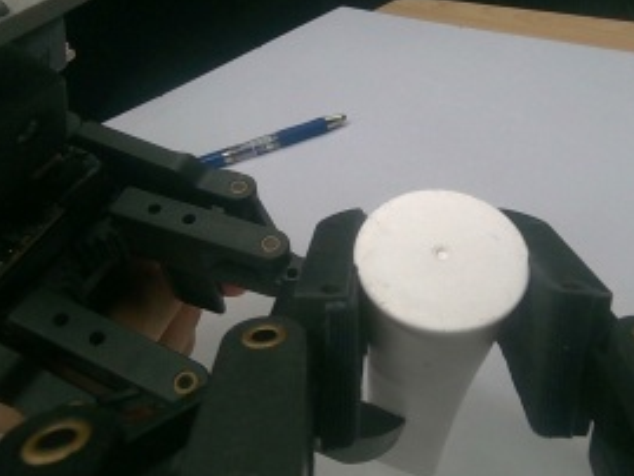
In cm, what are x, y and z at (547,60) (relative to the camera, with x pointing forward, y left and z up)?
(38.4, -18.4, 14.2)

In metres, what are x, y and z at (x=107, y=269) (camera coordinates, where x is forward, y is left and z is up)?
(0.153, 0.059, -0.009)

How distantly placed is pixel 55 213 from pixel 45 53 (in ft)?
0.12

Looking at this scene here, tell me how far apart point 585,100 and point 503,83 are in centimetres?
6.7

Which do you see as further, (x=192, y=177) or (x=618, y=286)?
(x=618, y=286)

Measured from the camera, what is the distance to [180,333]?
185mm

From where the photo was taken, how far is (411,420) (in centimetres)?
10.3

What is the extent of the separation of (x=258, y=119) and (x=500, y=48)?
0.22 metres

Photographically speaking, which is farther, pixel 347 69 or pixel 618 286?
pixel 347 69

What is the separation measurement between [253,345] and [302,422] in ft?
0.05

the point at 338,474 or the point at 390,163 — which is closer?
the point at 338,474

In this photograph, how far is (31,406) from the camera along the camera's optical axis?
4.40 inches

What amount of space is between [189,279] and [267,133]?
270 mm

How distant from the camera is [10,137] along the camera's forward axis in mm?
118

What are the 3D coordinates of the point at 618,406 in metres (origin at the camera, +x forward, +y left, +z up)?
(0.061, -0.038, -0.021)

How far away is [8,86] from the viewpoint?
11.2 centimetres

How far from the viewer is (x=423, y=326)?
0.250ft

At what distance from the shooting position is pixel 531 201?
27.1cm

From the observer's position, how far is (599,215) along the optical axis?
0.813ft

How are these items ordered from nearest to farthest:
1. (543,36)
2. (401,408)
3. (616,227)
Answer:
(401,408) < (616,227) < (543,36)

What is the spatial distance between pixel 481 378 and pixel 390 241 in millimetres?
140

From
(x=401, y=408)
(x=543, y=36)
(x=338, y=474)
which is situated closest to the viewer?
(x=401, y=408)

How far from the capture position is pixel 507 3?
1.34 metres
